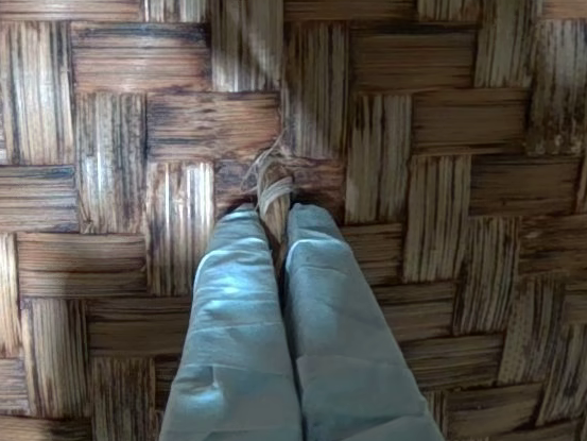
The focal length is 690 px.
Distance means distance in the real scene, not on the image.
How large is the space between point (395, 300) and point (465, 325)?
0.058 feet

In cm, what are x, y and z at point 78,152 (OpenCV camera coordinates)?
(-4.1, -1.3, 12.6)

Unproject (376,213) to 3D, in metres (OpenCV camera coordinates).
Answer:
(0.016, -0.001, 0.138)

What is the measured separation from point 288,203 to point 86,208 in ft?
0.127

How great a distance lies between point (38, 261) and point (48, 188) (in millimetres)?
15

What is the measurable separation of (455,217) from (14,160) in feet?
0.286

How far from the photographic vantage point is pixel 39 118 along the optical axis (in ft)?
0.404

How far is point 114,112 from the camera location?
12.5 cm

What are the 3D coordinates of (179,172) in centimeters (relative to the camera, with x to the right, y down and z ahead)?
(-2.2, -0.9, 12.9)

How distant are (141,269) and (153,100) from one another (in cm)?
3.3

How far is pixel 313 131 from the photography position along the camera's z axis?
0.132 meters

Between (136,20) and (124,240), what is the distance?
42 millimetres

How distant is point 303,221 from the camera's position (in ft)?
0.414

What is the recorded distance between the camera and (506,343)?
15.3 centimetres

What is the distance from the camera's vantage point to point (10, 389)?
13.8cm

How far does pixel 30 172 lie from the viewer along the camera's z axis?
125mm

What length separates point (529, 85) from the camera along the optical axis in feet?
0.452

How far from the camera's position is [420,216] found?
0.457 feet
